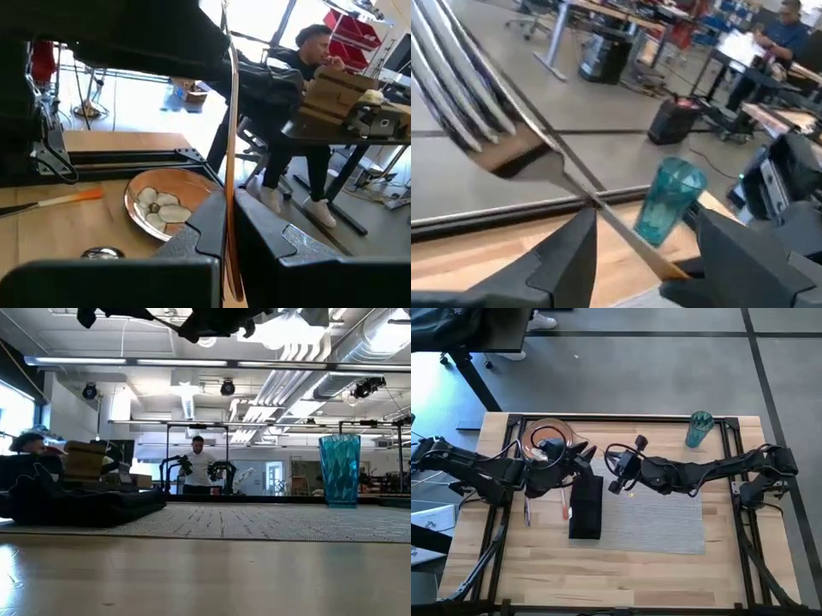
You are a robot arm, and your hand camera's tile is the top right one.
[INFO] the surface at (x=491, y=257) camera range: 0.46m
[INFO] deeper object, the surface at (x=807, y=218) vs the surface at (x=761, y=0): the surface at (x=761, y=0)
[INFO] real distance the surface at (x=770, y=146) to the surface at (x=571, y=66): 4.00m
